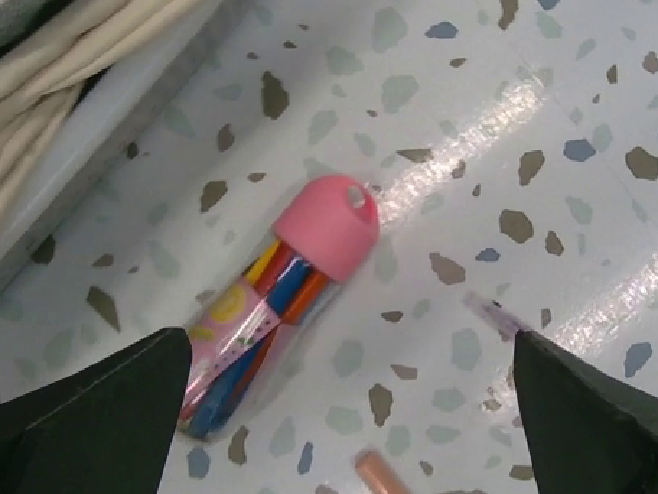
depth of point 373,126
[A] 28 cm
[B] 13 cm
[A] 28 cm

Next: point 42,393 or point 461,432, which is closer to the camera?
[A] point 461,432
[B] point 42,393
[B] point 42,393

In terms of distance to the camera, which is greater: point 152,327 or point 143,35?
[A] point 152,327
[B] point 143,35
[A] point 152,327

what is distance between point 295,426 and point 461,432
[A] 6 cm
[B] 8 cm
[B] 8 cm

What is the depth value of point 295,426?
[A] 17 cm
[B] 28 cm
[B] 28 cm

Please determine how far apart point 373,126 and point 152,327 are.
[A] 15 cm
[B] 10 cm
[A] 15 cm

